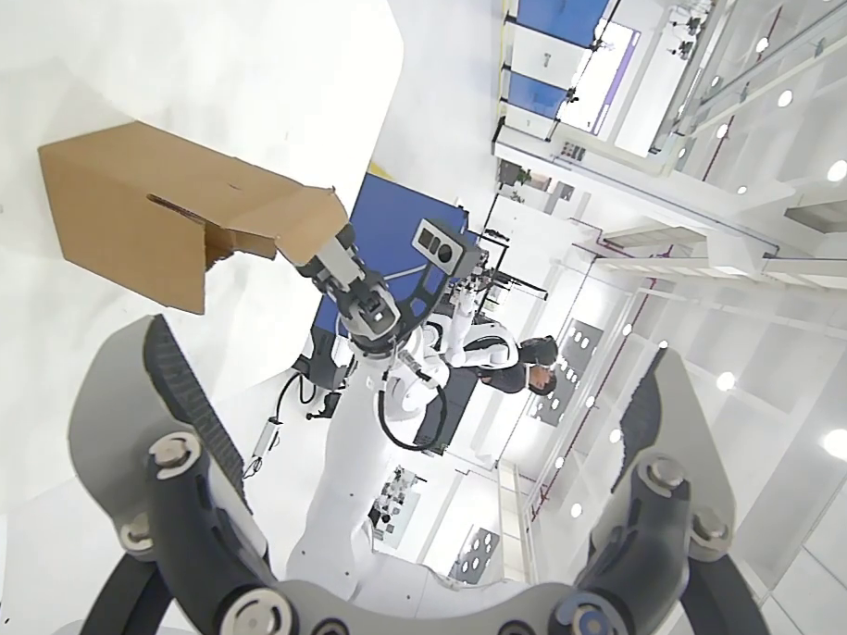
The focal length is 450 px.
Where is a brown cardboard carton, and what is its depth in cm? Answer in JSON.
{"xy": [147, 208], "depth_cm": 25.4}
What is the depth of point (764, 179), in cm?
715.8
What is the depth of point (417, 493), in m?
7.048
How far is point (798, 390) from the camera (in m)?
7.450
